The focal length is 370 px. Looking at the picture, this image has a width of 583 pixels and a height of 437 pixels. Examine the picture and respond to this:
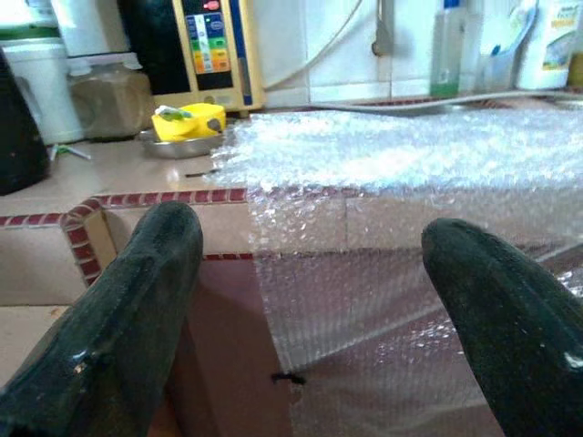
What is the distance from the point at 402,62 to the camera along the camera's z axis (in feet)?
2.70

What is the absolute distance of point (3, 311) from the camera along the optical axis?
423 millimetres

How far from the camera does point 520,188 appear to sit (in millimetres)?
338

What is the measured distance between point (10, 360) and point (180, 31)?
588 millimetres

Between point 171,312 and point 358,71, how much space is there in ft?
2.81

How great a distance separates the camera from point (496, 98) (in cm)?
72.8

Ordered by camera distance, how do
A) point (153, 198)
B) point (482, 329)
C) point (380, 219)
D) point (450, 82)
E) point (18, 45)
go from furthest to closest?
1. point (450, 82)
2. point (18, 45)
3. point (153, 198)
4. point (380, 219)
5. point (482, 329)

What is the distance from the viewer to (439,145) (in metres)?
0.37

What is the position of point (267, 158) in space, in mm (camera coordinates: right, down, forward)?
(-29, -64, 401)

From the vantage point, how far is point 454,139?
0.37m

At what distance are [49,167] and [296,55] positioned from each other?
55.8cm

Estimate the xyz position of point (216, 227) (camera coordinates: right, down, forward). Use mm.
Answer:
(-85, 10, 404)

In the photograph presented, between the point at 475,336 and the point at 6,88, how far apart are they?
1.901 ft

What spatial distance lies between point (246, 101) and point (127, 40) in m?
0.25

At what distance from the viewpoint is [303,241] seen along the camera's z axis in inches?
15.00

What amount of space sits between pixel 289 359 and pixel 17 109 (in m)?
0.47

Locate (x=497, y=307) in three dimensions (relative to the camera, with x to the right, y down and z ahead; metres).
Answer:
(0.039, 0.017, 0.070)

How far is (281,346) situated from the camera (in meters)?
0.45

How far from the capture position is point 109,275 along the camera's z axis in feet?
0.22

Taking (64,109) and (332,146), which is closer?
(332,146)

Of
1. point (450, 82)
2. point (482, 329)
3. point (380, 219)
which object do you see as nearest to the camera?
point (482, 329)

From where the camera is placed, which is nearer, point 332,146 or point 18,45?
point 332,146

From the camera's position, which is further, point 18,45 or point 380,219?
point 18,45
